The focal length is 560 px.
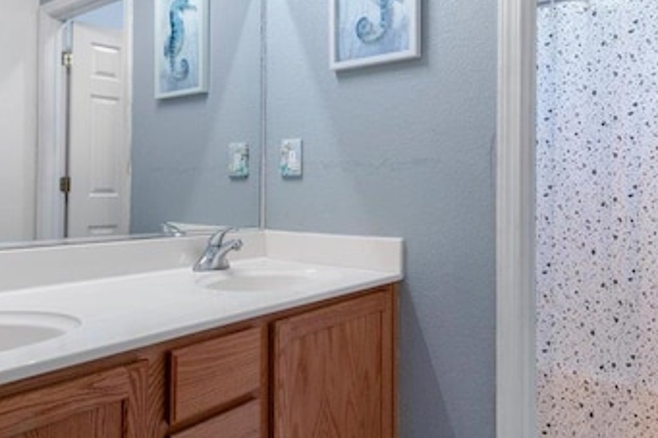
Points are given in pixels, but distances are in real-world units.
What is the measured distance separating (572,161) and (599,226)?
28 centimetres

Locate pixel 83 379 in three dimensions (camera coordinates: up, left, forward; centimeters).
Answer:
(-23, 35, 77)

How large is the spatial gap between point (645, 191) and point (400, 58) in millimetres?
1224

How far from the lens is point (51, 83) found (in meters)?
1.25

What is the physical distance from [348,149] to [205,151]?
46 cm

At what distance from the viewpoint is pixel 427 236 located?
1.59m

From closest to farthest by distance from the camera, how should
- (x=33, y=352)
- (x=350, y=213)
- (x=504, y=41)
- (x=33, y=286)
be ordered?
(x=33, y=352) → (x=33, y=286) → (x=504, y=41) → (x=350, y=213)

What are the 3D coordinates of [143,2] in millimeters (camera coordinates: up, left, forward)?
(626, 538, 1516)

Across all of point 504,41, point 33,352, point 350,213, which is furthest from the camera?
point 350,213

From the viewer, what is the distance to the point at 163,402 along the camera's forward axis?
909mm

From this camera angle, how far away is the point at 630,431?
2.26 meters

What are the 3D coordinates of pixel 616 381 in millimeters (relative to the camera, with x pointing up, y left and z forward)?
(-606, -1070, 2318)

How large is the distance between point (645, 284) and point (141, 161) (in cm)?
189

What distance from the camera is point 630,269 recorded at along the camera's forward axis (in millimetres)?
2287

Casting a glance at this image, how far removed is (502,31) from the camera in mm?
1442

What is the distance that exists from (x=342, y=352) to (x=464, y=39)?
34.4 inches

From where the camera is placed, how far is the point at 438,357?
159 cm

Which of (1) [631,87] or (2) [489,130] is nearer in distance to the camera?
(2) [489,130]

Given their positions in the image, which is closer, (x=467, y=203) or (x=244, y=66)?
(x=467, y=203)

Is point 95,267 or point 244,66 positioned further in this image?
point 244,66

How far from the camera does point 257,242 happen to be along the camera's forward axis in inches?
73.3

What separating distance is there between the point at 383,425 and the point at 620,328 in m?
1.21

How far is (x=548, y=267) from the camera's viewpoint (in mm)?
2448
